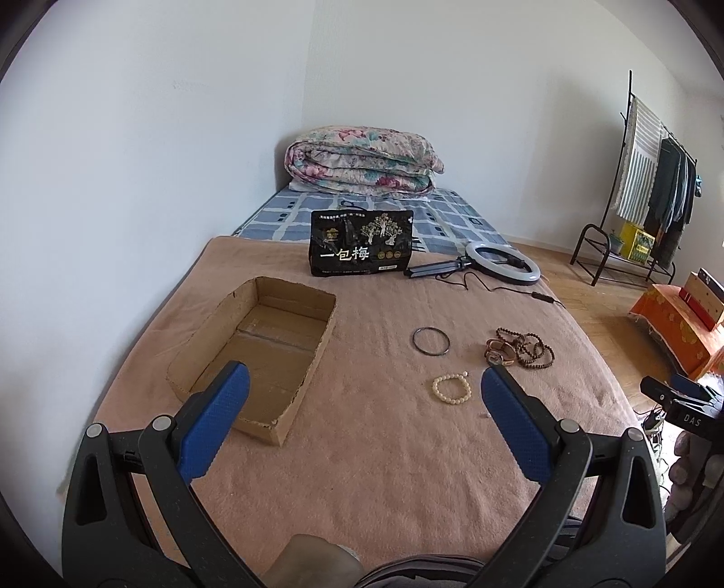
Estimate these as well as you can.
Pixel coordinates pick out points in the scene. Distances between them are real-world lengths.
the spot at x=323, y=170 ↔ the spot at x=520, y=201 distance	1.46 m
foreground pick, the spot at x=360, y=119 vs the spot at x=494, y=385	the spot at x=494, y=385
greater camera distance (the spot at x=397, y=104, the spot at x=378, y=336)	the spot at x=397, y=104
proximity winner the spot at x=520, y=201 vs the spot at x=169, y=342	the spot at x=169, y=342
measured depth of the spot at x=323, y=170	1.21 m
